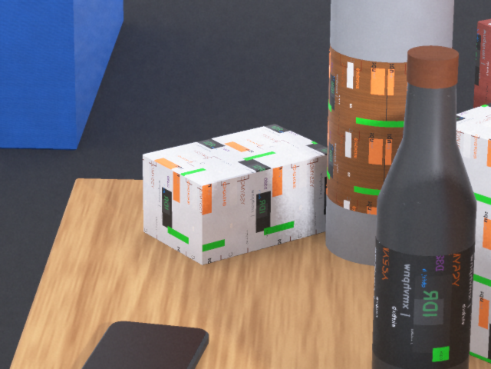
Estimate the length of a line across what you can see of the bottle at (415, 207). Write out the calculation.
Physical size ≈ 5.9 cm
Endpoints: (376, 206), (475, 209)
Apparent size = √((475 - 376)² + (209 - 206)²) = 99 px
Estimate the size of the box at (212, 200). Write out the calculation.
Physical size ≈ 14.1 cm
Endpoints: (143, 216), (326, 174)
Apparent size = √((326 - 143)² + (216 - 174)²) = 188 px
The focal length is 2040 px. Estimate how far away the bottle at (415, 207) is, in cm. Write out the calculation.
Distance = focal length × physical size / apparent size = 2040 × 5.9 / 99 = 121.6 cm
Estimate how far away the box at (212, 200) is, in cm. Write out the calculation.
Distance = focal length × physical size / apparent size = 2040 × 14.1 / 188 = 153.0 cm
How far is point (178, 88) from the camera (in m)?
4.30
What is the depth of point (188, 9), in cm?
485.7
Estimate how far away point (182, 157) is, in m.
1.51
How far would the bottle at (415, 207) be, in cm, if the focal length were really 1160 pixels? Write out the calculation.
Distance = focal length × physical size / apparent size = 1160 × 5.9 / 99 = 69.1 cm
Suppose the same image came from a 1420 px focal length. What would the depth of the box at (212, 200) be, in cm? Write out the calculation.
Distance = focal length × physical size / apparent size = 1420 × 14.1 / 188 = 106.5 cm
